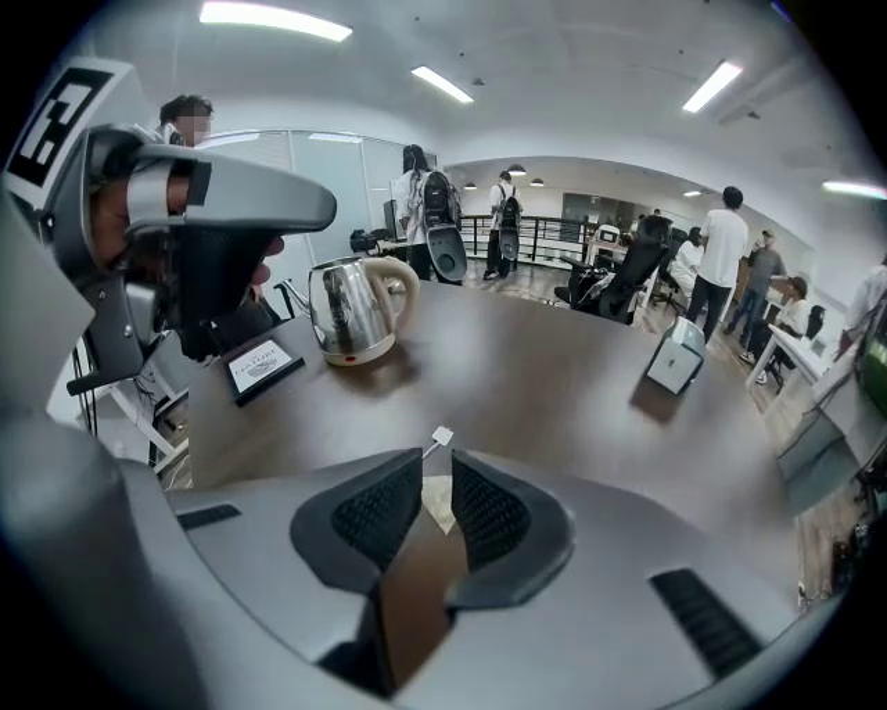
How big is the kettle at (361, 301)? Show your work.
True span ≈ 18.4 cm
Endpoints: (340, 259), (386, 351)
Span in the image = √((386 − 340)² + (351 − 259)²) = 103 px
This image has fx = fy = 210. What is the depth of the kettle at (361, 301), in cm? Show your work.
Depth = focal length × true span ÷ span in the image = 210 × 18.4 ÷ 103 = 37.5 cm
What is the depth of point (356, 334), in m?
0.35
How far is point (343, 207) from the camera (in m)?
2.43
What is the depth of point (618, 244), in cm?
213.9
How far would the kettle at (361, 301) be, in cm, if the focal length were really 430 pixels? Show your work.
Depth = focal length × true span ÷ span in the image = 430 × 18.4 ÷ 103 = 76.8 cm
